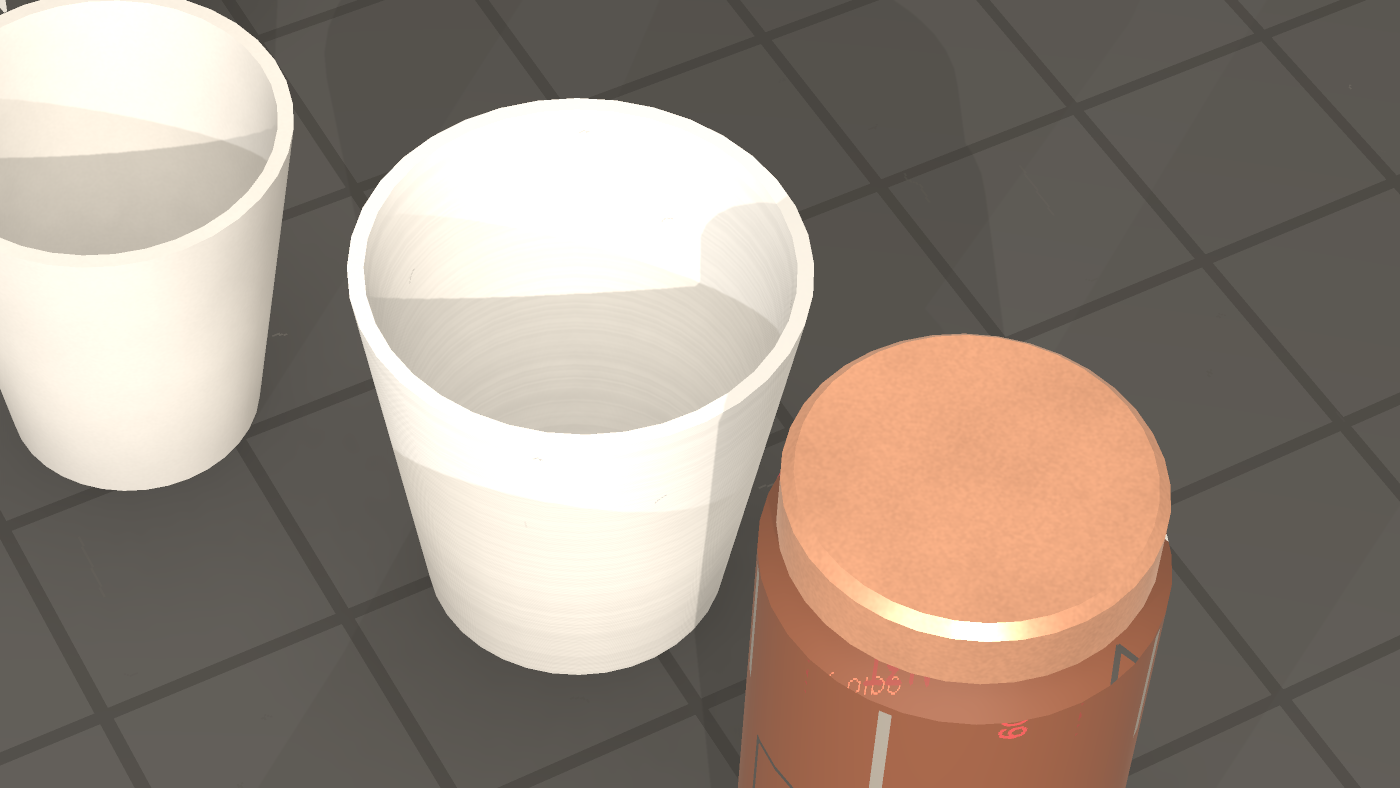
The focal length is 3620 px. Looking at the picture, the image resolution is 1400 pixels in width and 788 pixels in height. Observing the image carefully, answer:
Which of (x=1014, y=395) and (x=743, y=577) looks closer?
(x=1014, y=395)

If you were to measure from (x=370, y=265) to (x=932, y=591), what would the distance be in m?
0.155

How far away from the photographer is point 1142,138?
79.7 cm

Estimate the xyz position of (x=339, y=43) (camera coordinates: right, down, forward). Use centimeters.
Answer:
(-8.0, -7.8, 80.6)

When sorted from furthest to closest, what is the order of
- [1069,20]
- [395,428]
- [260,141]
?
[1069,20], [260,141], [395,428]

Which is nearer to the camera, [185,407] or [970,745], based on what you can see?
[970,745]

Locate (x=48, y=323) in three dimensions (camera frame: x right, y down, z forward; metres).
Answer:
(-0.121, -0.013, 0.674)

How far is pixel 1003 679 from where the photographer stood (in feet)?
1.806

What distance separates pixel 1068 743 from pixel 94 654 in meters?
0.219

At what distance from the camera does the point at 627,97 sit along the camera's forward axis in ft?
2.622

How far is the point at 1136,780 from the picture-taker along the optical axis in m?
0.689

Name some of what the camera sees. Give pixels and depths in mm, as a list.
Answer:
- cup (585, 333): 714 mm

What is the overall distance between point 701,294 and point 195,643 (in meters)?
0.119

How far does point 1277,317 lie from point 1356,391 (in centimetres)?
2.5

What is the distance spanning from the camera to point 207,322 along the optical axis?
684 mm

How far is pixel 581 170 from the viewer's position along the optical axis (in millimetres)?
687

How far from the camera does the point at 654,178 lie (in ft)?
2.247

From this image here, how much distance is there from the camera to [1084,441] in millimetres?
565
